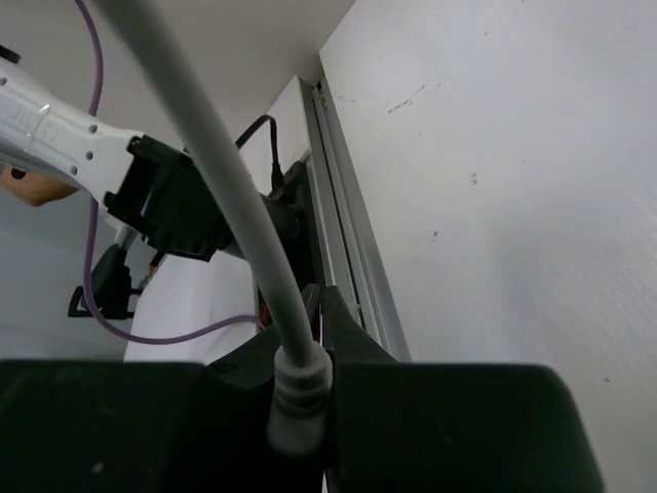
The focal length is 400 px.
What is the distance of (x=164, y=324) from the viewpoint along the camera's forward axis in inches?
25.75

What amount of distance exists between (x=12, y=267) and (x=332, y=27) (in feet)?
7.485

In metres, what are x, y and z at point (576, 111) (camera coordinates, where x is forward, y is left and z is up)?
(0.207, -0.124, 0.069)

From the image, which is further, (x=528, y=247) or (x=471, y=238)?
(x=471, y=238)

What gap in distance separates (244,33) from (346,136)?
0.816 ft

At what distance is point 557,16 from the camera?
24.1cm

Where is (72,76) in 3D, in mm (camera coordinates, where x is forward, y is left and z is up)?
(520, 346, 218)

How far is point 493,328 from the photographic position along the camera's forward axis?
0.657 ft

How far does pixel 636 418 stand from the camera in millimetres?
143

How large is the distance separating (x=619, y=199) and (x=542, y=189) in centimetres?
3.7

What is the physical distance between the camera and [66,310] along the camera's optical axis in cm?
215.0

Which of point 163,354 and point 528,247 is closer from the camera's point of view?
point 528,247

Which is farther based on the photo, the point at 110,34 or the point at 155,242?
the point at 110,34

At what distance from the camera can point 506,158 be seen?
0.232 m

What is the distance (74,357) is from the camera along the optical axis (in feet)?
7.072

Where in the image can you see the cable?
(205, 144)

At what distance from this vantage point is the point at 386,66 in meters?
0.388

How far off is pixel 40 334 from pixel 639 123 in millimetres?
2521
